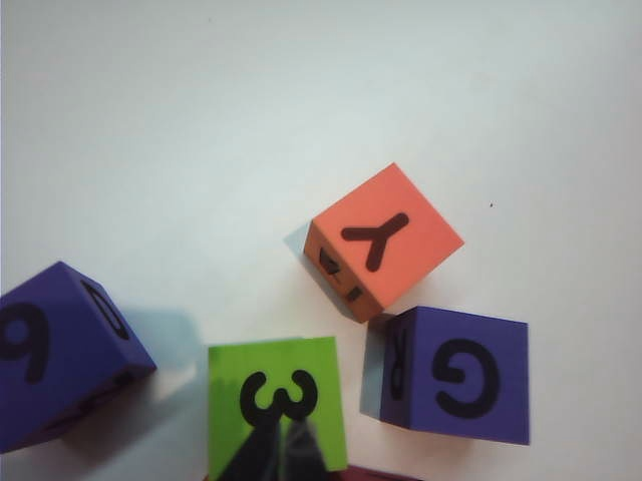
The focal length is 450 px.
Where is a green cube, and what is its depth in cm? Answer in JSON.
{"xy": [308, 360], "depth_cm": 18.2}
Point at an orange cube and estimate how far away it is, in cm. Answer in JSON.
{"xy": [382, 237], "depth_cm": 20.2}
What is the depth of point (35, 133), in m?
0.248
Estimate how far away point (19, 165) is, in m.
0.241
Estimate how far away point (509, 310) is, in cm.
25.3
